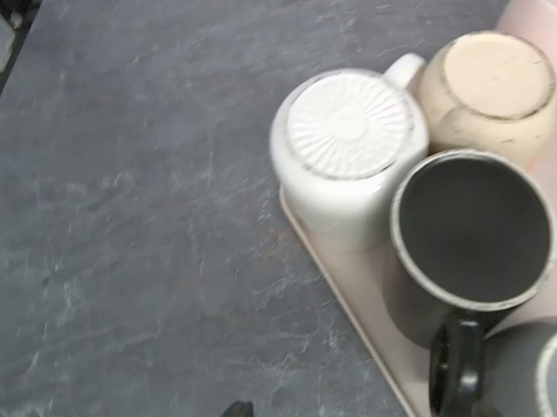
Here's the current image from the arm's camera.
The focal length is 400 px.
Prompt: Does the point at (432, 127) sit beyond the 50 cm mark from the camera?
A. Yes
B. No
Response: B.

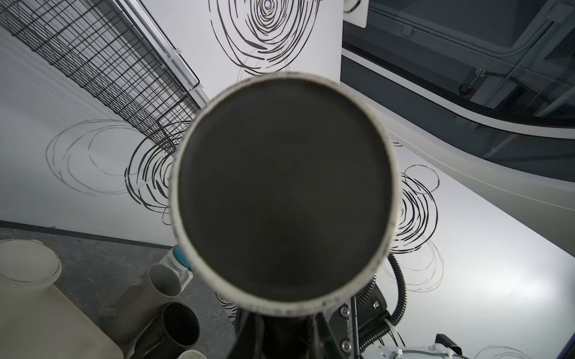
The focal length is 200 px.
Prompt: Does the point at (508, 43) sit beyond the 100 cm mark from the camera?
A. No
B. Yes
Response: B.

